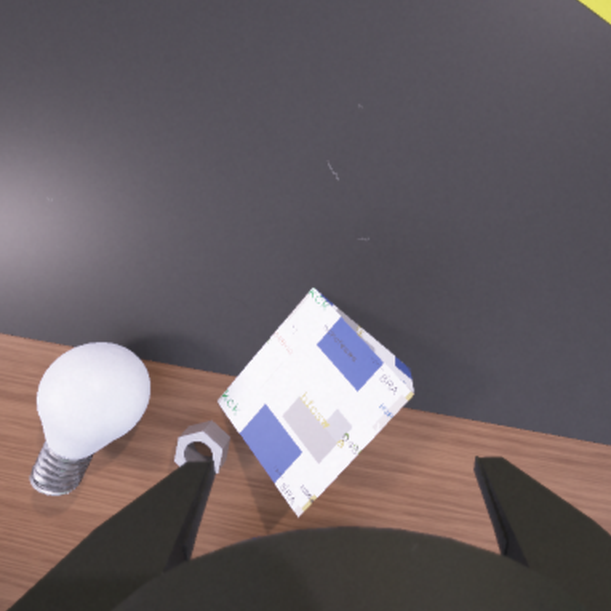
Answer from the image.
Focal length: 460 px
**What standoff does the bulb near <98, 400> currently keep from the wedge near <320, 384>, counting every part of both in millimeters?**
37

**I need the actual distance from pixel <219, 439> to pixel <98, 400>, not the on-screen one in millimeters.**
70

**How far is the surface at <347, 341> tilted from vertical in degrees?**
64

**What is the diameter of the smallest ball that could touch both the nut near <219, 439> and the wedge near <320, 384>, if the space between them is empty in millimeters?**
11

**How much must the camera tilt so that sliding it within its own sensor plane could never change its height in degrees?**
16

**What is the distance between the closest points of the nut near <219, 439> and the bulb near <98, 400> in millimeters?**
24

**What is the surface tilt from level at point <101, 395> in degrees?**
42

